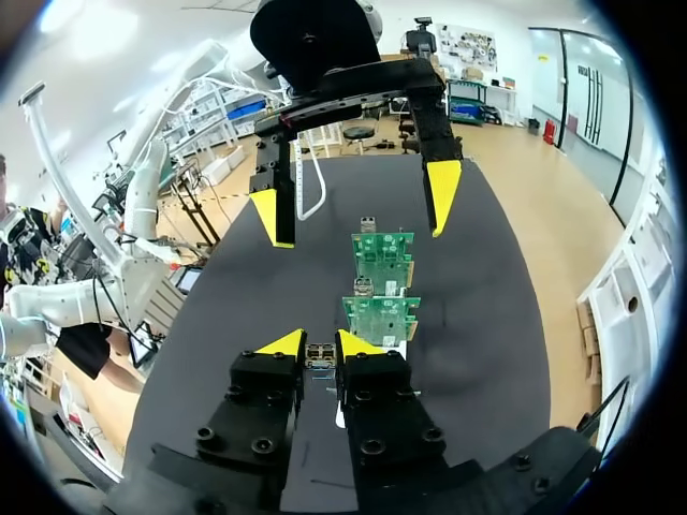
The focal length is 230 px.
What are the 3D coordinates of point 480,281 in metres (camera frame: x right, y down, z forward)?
(0.245, 0.050, 0.309)

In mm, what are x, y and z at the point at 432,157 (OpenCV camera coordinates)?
(54, -50, 104)

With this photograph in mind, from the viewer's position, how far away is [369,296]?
0.19 metres

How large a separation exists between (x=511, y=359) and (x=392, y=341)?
186 millimetres

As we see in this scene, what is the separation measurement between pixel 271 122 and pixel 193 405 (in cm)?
40.3

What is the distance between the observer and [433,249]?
0.38 m

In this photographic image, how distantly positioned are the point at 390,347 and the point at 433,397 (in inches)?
3.62

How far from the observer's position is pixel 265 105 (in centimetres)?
358.0

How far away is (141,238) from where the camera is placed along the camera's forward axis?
0.51 m

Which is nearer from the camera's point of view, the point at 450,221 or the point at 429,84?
the point at 429,84

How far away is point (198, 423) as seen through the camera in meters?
0.23

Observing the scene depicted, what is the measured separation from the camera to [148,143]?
48.8 centimetres

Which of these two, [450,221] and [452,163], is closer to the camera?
[452,163]

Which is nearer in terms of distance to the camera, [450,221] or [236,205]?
[450,221]

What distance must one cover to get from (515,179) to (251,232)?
2355mm

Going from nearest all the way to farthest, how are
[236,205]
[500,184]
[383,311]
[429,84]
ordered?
[429,84], [383,311], [500,184], [236,205]

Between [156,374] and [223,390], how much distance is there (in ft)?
0.59

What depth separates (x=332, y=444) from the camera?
0.666 ft

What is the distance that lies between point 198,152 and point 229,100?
1682 mm

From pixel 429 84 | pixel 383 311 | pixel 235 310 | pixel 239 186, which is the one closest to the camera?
pixel 429 84

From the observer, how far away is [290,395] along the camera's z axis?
0.08 metres

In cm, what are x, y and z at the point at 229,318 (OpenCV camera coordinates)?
(-18.2, 12.1, 36.9)

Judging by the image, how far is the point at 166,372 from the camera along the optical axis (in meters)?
0.30
